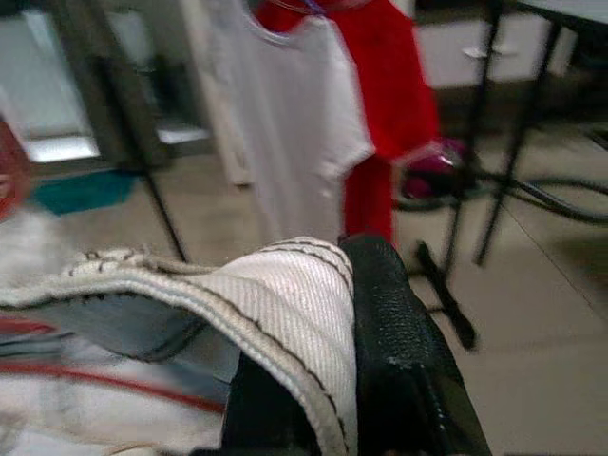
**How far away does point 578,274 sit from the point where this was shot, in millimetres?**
Close to 996 millimetres.

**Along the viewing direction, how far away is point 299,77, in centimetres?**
About 57 centimetres from the camera.

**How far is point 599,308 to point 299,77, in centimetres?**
The distance is about 91 centimetres.

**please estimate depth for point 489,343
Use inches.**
35 inches, roughly.

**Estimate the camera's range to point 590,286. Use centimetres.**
The depth is 96 centimetres.

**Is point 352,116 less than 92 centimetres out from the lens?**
yes

